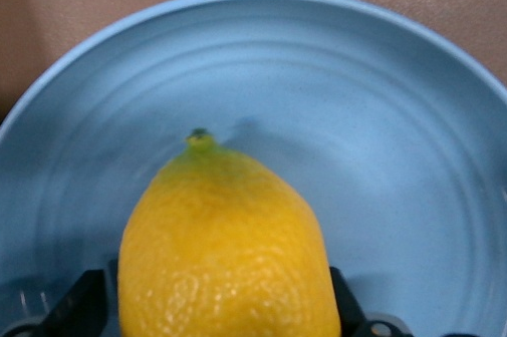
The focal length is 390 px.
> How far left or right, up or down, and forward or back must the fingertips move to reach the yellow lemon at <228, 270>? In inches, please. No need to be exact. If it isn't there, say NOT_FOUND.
That's 0 inches right, 2 inches up and 3 inches back.
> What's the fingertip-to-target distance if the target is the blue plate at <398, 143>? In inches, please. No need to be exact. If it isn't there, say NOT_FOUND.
About 4 inches.
